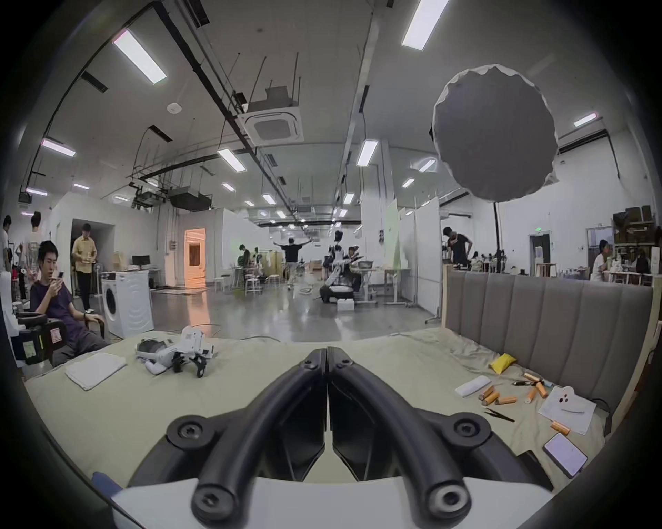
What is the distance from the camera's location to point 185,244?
595.5 cm

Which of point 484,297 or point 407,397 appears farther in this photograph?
point 484,297

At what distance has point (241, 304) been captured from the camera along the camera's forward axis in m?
3.967

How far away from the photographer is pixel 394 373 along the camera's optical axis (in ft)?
2.131

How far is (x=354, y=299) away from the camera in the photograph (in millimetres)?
4138

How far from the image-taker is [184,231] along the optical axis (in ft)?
19.600

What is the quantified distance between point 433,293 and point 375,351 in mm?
2225

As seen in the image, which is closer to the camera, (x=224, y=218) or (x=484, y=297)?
(x=484, y=297)

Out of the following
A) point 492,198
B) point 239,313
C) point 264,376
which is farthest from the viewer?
point 239,313

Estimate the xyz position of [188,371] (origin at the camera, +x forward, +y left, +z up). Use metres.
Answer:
(0.585, 0.589, -0.437)

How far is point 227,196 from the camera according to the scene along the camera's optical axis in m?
6.731

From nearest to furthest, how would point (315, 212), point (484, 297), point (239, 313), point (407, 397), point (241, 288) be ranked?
point (407, 397), point (484, 297), point (239, 313), point (241, 288), point (315, 212)

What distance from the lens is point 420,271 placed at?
3157 millimetres

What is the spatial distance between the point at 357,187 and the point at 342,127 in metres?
2.353

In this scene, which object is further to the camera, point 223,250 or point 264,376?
point 223,250

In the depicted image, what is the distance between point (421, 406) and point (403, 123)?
624.1 cm

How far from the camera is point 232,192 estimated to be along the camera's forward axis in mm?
6760

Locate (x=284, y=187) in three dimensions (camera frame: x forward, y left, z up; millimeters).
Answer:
(7669, 1951, 3260)

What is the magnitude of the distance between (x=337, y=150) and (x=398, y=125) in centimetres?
224.9

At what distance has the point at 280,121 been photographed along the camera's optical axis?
260.6cm

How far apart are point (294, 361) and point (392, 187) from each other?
6.269 m

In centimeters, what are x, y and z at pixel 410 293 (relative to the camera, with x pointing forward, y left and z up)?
(363.2, -156.1, -56.1)

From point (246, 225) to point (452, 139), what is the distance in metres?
7.476
